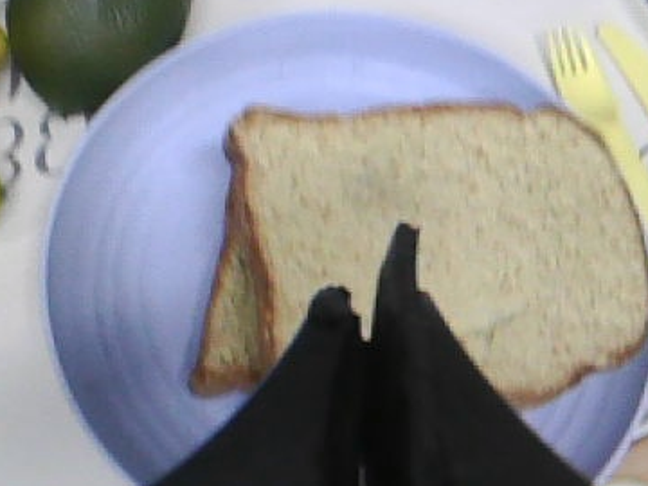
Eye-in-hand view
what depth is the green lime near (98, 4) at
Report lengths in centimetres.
31.3 centimetres
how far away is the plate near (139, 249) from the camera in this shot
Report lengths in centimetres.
34.2 centimetres
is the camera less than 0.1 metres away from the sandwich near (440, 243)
no
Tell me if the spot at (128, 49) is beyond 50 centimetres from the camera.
no
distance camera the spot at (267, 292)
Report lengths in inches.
11.0 inches
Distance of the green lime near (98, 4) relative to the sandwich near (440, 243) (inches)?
5.8 inches
